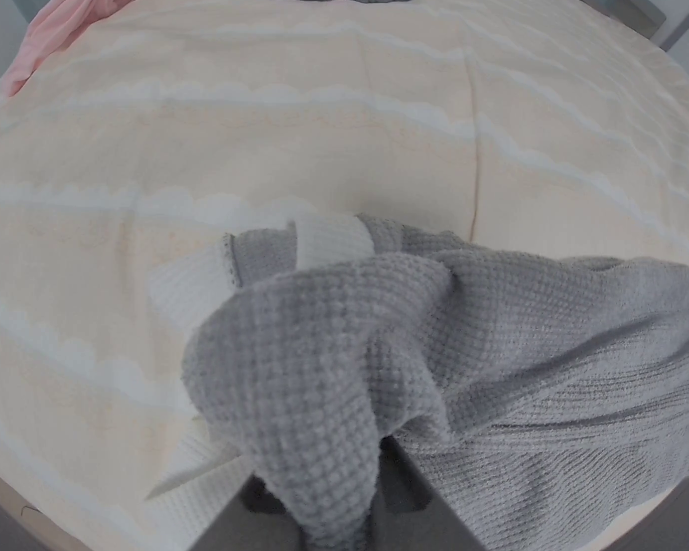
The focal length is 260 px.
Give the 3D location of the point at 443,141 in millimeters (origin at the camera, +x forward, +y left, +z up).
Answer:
(123, -53, 71)

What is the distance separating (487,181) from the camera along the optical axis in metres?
0.121

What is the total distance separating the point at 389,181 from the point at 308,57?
103mm

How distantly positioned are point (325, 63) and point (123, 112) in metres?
0.131

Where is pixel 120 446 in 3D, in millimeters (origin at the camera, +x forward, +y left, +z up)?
(76, 98, -76)

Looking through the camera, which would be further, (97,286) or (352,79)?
(352,79)

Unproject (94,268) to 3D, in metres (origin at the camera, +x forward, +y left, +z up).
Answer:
(0.091, 0.119, 0.004)

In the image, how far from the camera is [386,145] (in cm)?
11.9

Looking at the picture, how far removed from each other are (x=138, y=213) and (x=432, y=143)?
150 mm

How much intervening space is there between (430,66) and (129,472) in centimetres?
28.1

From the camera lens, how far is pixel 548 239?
4.64 inches

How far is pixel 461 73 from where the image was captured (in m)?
0.141

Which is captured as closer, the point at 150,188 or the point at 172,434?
the point at 172,434

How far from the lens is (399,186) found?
11.5cm

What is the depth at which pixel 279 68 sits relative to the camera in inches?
4.98

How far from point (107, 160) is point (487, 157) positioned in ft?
0.700

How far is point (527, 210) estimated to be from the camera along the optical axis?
0.120 metres

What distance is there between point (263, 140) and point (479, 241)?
4.46 inches

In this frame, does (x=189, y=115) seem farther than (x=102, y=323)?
Yes

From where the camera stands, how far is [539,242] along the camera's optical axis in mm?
117

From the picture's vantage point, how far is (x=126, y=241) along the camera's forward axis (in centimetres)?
9.6
